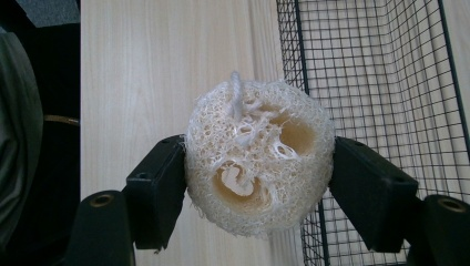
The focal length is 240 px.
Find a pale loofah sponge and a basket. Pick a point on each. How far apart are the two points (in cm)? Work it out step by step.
Pale loofah sponge: pixel (259, 134), depth: about 8.5 cm
Basket: pixel (367, 60), depth: about 30.6 cm
Offset in the image plane: about 18.6 cm
Depth offset = 30.6 - 8.5 = 22.1 cm
Distance = sqrt(offset in the image plane^2 + depth offset^2) = sqrt(18.6^2 + 22.1^2) = 28.9 cm
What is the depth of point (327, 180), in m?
0.092
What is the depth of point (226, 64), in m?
0.297
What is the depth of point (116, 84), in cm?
28.8
